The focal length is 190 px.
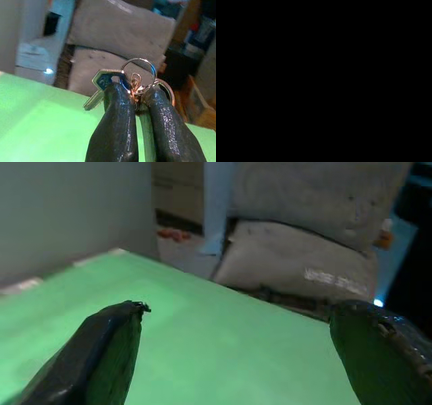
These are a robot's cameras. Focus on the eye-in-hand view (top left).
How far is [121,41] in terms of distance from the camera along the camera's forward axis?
79.2 centimetres

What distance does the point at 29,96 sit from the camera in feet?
1.42

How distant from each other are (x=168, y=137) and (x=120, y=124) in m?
0.02

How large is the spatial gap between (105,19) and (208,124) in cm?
68.8

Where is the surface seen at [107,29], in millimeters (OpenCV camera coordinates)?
(-3, -207, 779)

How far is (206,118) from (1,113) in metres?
0.86

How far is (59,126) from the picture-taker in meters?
0.38

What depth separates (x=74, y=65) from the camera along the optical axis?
78.2 cm

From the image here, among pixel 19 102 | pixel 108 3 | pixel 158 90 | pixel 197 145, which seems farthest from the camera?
pixel 108 3

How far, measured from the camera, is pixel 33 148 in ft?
1.05

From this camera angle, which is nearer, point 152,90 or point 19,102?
point 152,90

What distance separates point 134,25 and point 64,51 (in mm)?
312

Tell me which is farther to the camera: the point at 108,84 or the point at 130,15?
the point at 130,15

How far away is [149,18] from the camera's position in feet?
2.65

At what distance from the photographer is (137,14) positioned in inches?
31.48

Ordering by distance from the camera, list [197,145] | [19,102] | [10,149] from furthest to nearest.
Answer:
1. [19,102]
2. [10,149]
3. [197,145]

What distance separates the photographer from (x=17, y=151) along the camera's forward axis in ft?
1.00

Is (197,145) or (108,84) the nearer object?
(197,145)

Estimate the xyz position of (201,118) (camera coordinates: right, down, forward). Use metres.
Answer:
(0.450, 0.181, 0.900)

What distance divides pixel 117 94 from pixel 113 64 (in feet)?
2.31

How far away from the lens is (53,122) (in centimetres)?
38.5

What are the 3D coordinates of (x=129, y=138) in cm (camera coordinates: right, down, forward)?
(0.7, 1.9, 6.3)

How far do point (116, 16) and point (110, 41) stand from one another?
4.14 inches
